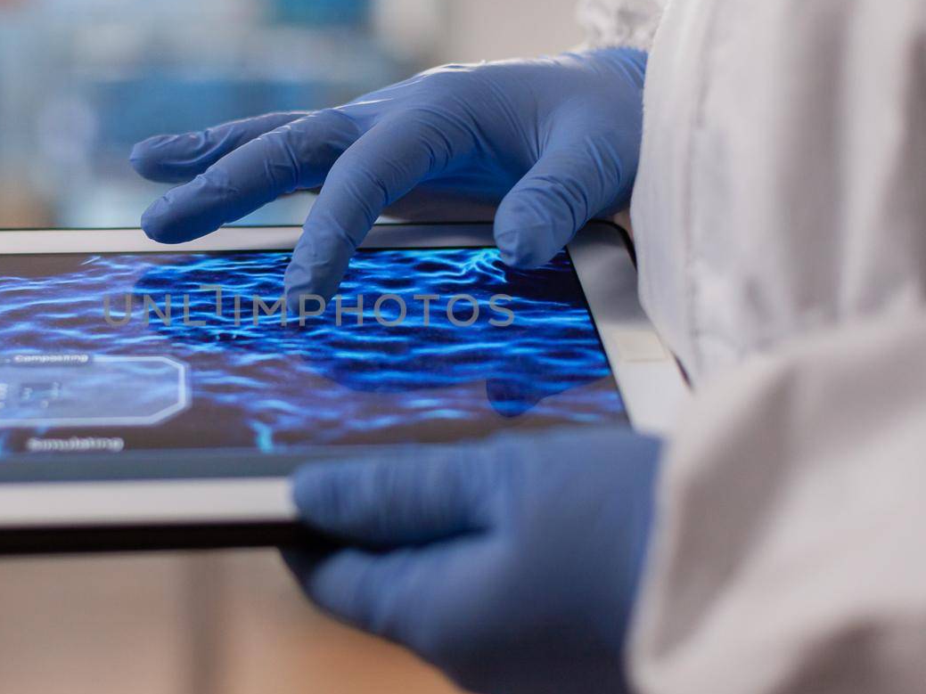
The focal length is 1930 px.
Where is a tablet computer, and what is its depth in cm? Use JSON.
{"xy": [232, 379], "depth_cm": 57.9}
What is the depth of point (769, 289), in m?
0.506
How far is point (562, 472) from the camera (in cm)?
51.5
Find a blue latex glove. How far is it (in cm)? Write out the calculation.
Location: (427, 147)
Edge pixels: (149, 208), (641, 126)
Span in the image = √((641 − 149)² + (208 − 126)²) = 499 px
Real span ≈ 17.5 cm
Depth = focal length × real span ÷ span in the image = 1930 × 17.5 ÷ 499 = 67.7 cm
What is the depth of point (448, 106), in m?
0.685
